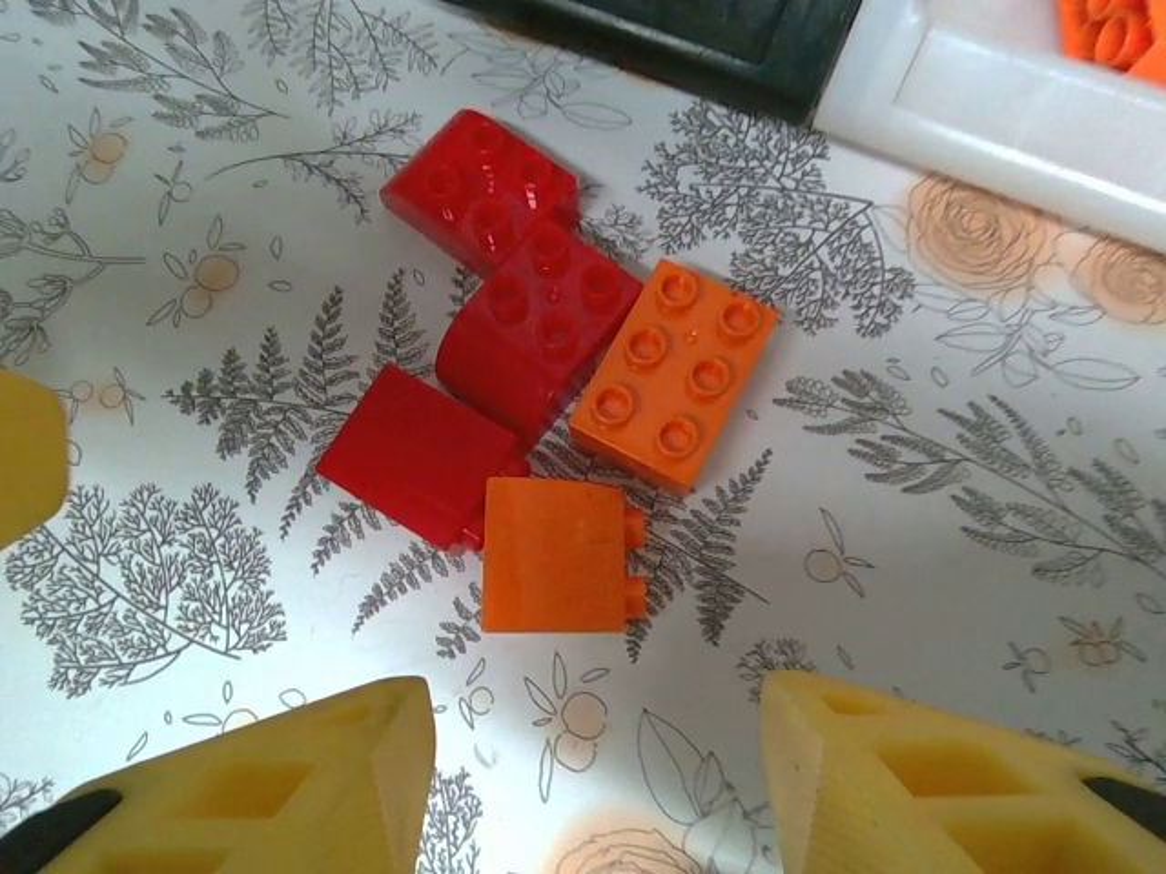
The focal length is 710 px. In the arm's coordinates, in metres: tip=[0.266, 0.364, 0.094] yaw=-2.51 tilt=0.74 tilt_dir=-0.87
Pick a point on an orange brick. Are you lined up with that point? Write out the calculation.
Orange brick: at (658, 401)
Spot straight below the gripper: (614, 685)
Offset right in the picture ≈ 0.012 m
Offset up in the picture ≈ 0.063 m
Picture right, in the arm's axes = (cos(yaw), sin(yaw)) = (cos(-2.51), sin(-2.51)) = (-0.807, -0.590)
Picture up, in the arm's axes = (-sin(yaw), cos(yaw)) = (0.590, -0.807)
Move = offset right × picture right + offset up × picture up = 0.012 × (-0.807, -0.590) + 0.063 × (0.590, -0.807) = (0.027, -0.058) m
Goal = tip + move = (0.266, 0.364) + (0.027, -0.058) = (0.293, 0.306) m
Distance to move = √(0.027² + (-0.058)²) = 0.064 m
Lined up (within 0.02 m)? 0.064 ≥ 0.02, so no
